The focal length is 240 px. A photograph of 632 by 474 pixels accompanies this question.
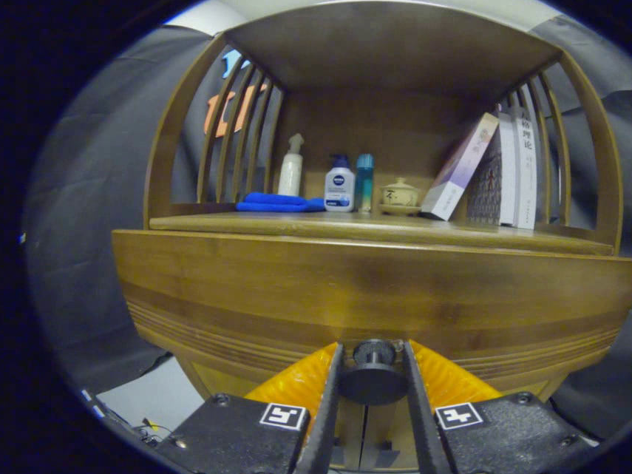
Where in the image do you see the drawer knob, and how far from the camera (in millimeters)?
(372, 381), 97 millimeters

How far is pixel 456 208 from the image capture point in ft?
1.540

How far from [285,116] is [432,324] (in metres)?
0.608

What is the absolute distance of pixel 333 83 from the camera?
1.523ft

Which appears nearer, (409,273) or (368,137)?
(409,273)

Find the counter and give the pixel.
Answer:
(311,224)

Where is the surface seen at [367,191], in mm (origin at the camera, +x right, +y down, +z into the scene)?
(105, -112, 486)

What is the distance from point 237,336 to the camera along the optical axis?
0.172 metres

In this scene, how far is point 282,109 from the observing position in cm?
52.6

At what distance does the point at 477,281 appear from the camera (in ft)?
0.415

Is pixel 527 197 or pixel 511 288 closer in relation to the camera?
pixel 511 288

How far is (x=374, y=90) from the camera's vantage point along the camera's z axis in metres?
0.470

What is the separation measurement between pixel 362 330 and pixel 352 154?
46.9cm

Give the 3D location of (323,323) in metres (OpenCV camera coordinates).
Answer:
(0.003, 0.067, 0.153)

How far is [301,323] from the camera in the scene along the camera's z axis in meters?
0.157

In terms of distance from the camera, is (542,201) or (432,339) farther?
(542,201)

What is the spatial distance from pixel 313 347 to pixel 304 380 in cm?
5.9

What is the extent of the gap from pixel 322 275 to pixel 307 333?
0.169ft

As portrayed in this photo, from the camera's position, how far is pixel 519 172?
0.268 metres
